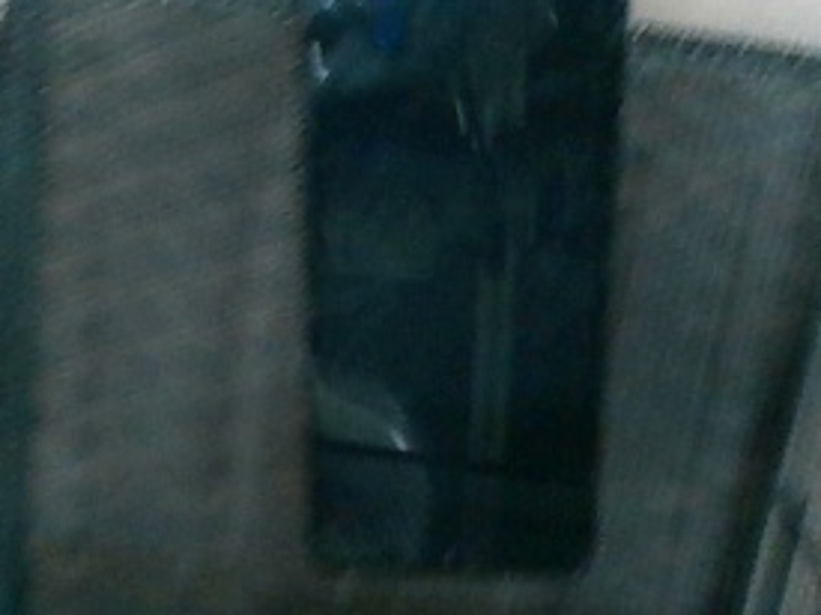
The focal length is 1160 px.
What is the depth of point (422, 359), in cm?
28.2
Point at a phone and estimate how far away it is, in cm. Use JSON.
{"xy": [464, 43], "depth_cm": 25.9}
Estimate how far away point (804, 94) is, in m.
0.324
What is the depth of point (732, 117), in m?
0.327
